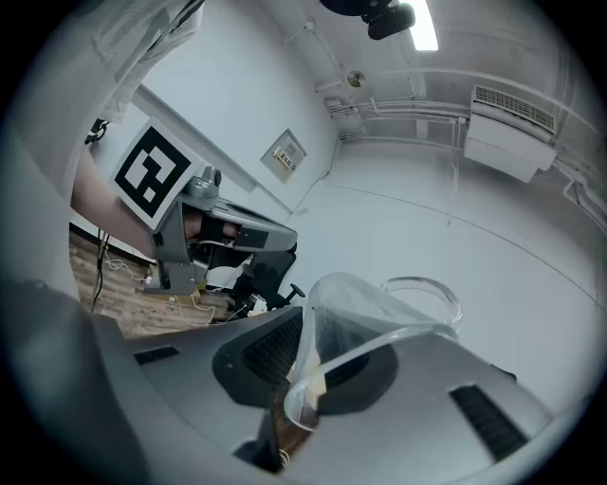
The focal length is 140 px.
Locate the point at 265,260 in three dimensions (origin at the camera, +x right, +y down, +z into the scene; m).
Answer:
(-0.420, 0.239, 1.473)

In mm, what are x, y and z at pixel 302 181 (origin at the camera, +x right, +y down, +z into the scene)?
(-37, -783, 1882)

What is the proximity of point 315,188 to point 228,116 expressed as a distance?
1.412 m

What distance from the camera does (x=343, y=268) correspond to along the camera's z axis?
1434 mm

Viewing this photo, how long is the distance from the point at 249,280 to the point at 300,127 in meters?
1.861

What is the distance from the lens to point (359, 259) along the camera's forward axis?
1381mm

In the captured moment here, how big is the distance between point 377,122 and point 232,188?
6.690 feet

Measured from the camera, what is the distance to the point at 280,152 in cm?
153.1

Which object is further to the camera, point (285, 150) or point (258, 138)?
point (285, 150)

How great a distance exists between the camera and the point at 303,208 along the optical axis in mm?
1986

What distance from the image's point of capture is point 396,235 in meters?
1.257

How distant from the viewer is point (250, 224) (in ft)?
0.425

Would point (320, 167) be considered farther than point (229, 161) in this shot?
Yes

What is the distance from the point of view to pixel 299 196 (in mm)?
1940

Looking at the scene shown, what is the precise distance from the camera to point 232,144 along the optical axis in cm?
116.2

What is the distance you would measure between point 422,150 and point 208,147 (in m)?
2.445

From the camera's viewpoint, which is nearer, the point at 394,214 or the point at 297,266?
the point at 394,214

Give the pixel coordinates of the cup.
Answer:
(370,316)
